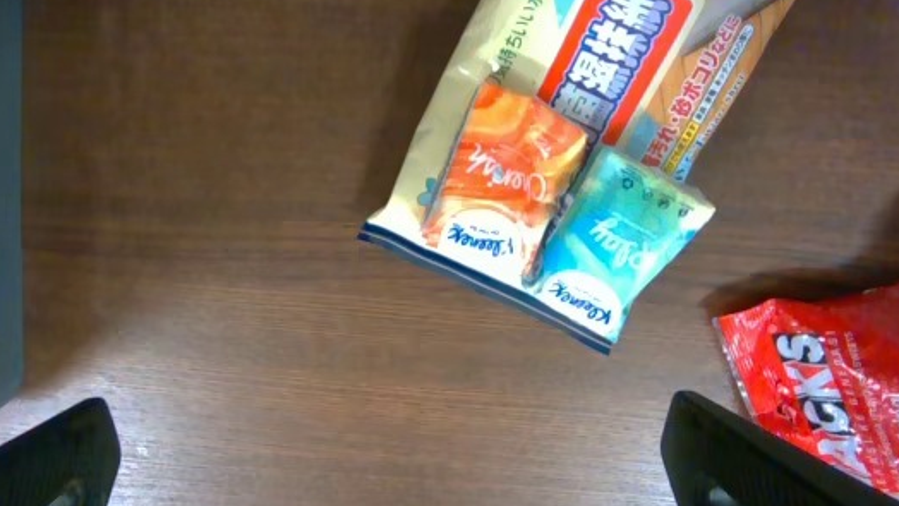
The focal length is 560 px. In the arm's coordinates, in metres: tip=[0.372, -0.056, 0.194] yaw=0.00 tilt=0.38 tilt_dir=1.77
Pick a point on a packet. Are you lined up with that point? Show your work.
Packet: pixel (635, 218)
Where the gripper would land: (421, 267)
Gap right in the image ≈ 0.089 m
Gap up in the image ≈ 0.027 m
Image right, in the arm's axes = (cos(yaw), sin(yaw)) = (cos(0.00), sin(0.00)) = (1.000, 0.000)
Image up, in the arm's axes = (-sin(yaw), cos(yaw)) = (0.000, 1.000)
Move = gap right × image right + gap up × image up = 0.089 × (1.000, 0.000) + 0.027 × (0.000, 1.000) = (0.089, 0.027) m
Target = tip + move = (0.372, -0.056) + (0.089, 0.027) = (0.461, -0.029) m
Length of the move = √(0.089² + 0.027²) = 0.093 m
Lined up (within 0.02 m)? 0.093 ≥ 0.02, so no
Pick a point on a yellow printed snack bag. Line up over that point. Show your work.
Yellow printed snack bag: pixel (635, 6)
Where the gripper would land: (421, 267)
Gap right in the image ≈ 0.092 m
Gap up in the image ≈ 0.119 m
Image right, in the arm's axes = (cos(yaw), sin(yaw)) = (cos(0.00), sin(0.00)) = (1.000, 0.000)
Image up, in the arm's axes = (-sin(yaw), cos(yaw)) = (0.000, 1.000)
Move = gap right × image right + gap up × image up = 0.092 × (1.000, 0.000) + 0.119 × (0.000, 1.000) = (0.092, 0.119) m
Target = tip + move = (0.372, -0.056) + (0.092, 0.119) = (0.464, 0.063) m
Length of the move = √(0.092² + 0.119²) = 0.150 m
Already lined up (within 0.02 m)? 0.150 ≥ 0.02, so no
